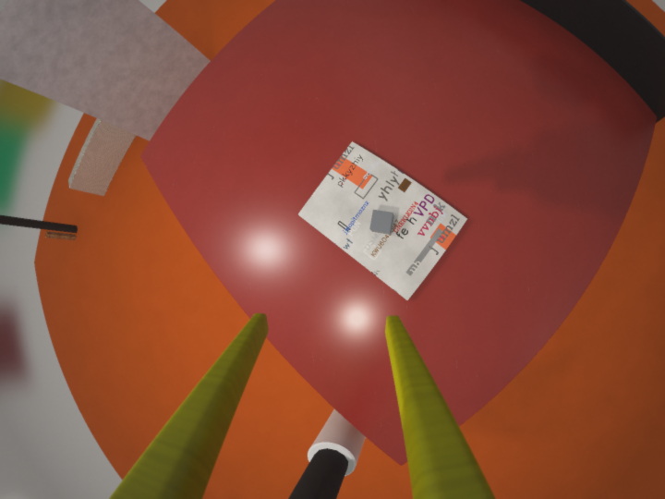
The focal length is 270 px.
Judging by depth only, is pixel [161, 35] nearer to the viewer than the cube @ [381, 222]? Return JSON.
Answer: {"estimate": false}
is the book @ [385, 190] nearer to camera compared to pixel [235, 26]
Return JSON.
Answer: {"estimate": true}
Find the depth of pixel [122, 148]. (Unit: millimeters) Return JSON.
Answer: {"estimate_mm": 1719}
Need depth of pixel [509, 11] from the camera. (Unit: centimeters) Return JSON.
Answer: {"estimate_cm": 33.2}
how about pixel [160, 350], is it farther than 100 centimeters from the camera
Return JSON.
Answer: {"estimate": true}
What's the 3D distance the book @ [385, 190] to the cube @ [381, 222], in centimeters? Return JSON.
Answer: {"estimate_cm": 5.8}
